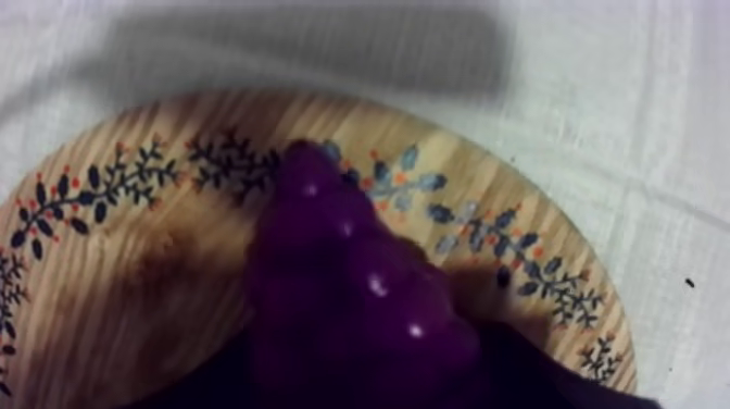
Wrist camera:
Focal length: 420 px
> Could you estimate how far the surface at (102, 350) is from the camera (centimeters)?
The surface at (102, 350) lies at roughly 13.2 centimeters from the camera.
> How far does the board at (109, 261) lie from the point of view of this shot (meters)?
Along the camera's viewing axis, the board at (109, 261) is 0.127 meters out.
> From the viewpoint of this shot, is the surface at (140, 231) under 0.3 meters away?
Yes.
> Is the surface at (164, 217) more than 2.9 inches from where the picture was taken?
Yes.
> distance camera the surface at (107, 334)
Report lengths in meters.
The camera is separated from the surface at (107, 334) by 0.131 meters.
